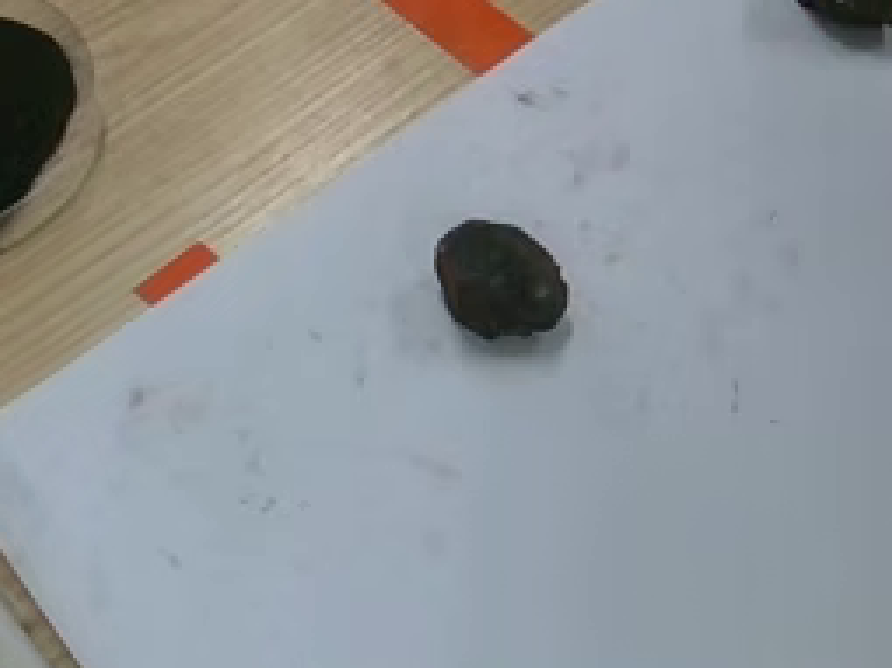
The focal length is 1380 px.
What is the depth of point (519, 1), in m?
0.367
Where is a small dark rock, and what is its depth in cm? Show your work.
Position in the image: (498, 274)
Opposite edges: (439, 279), (564, 279)
Size in the image = 564 - 439 = 125 px
Real size ≈ 2.7 cm
Distance from the camera = focal length · real size / size in the image = 1380 · 2.7 / 125 = 29.8 cm
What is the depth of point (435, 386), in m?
0.297
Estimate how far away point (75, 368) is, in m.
0.312
